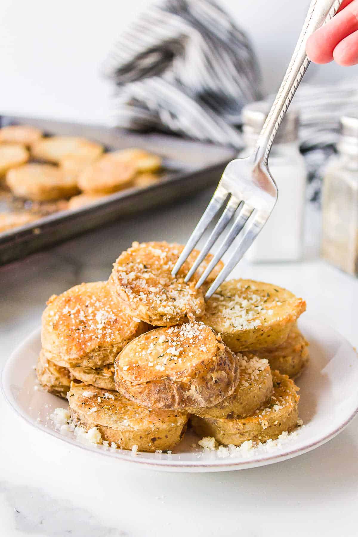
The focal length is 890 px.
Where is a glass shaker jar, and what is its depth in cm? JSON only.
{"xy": [286, 181], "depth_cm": 56.1}
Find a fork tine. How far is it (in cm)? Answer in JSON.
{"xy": [202, 226], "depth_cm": 43.0}
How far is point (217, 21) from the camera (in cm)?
71.0
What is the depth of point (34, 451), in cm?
39.7
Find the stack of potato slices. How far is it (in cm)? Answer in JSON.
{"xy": [174, 354], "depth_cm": 36.9}
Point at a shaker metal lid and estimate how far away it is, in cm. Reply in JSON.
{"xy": [259, 117], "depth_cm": 53.0}
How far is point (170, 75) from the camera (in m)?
0.725
